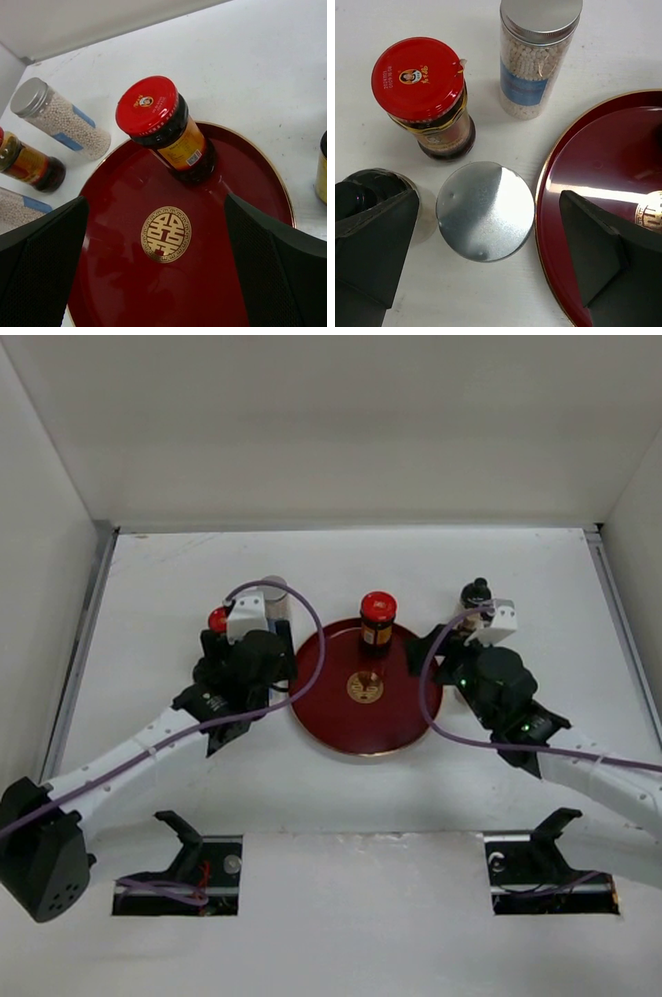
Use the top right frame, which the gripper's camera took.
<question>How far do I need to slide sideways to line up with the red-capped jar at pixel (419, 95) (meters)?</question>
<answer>For the red-capped jar at pixel (419, 95): 0.049 m left.</answer>
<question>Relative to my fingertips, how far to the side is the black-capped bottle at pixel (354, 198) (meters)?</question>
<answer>0.083 m left, approximately.</answer>
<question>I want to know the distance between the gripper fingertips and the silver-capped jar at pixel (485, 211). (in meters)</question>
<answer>roughly 0.009 m</answer>
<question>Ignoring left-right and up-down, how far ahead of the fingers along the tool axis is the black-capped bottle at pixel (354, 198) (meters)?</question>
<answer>Something like 0.007 m.</answer>
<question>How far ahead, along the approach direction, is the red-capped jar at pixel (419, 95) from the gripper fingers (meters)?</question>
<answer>The red-capped jar at pixel (419, 95) is 0.073 m ahead.</answer>
